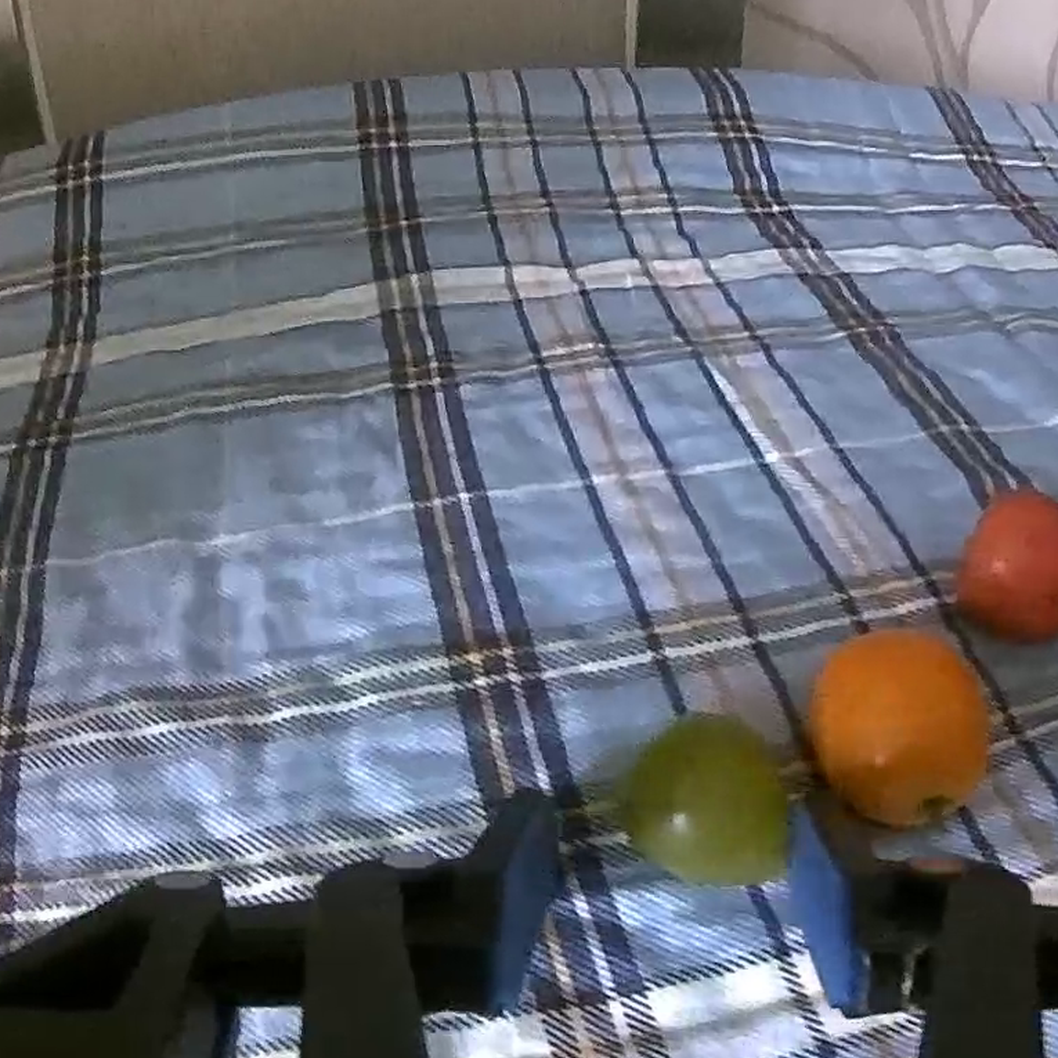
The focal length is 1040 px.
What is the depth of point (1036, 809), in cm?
17.9
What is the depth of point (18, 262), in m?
0.28
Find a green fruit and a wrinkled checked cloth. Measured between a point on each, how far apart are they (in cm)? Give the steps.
Green fruit: at (703, 795), depth ≈ 15.5 cm
Wrinkled checked cloth: at (249, 490), depth ≈ 22.7 cm
Gap across the image ≈ 11.6 cm
Depth gap = 22.7 − 15.5 = 7.2 cm
Distance = √(gap across the image² + depth gap²) = √(11.6² + 7.2²) = 13.7 cm
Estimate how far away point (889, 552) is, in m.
0.23
